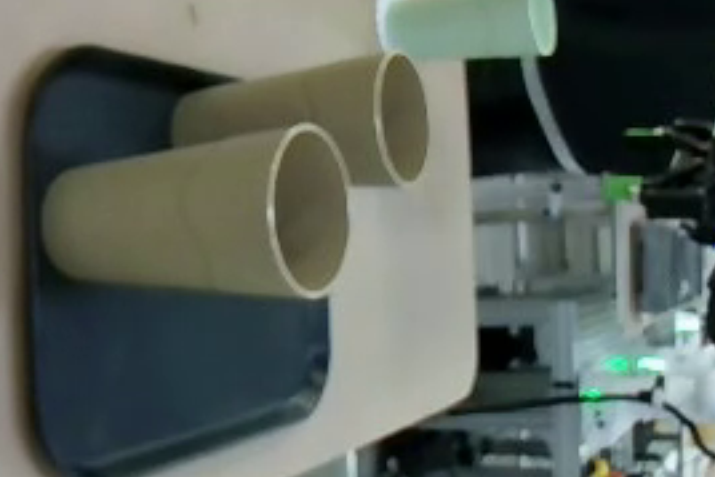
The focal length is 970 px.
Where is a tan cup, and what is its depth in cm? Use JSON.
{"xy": [236, 217], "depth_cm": 45.7}
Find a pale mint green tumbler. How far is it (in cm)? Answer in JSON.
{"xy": [502, 17], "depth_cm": 89.7}
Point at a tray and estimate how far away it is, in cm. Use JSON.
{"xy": [148, 377], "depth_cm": 61.0}
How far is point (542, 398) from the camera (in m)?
2.534
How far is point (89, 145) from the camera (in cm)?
56.7
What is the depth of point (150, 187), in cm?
49.5
